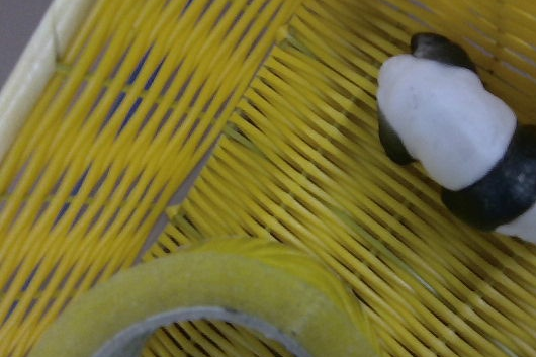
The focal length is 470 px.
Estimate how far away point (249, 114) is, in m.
0.184
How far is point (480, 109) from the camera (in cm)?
12.5
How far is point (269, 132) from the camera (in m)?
0.182
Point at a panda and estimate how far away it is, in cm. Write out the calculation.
Pixel: (500, 172)
Endpoints: (449, 209), (520, 124)
Size in pixels = √((520 - 449)² + (209 - 124)²) = 111 px
True size ≈ 3.1 cm
Depth = focal length · true size / size in pixels = 470 · 3.1 / 111 = 13.1 cm
